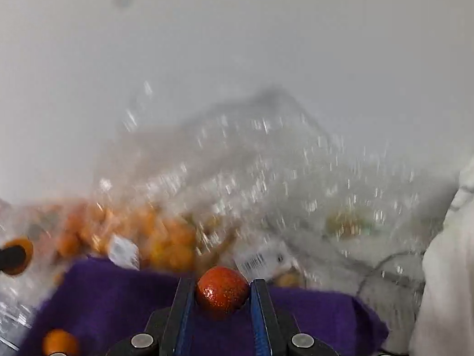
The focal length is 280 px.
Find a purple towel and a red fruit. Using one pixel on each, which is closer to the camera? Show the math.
Purple towel: at (104, 303), depth ≈ 30.7 cm
Red fruit: at (222, 289), depth ≈ 10.9 cm
Comparison: 10.9 < 30.7
Answer: red fruit
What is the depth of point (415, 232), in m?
0.265
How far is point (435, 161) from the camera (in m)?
0.266
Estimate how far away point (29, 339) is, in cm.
24.7
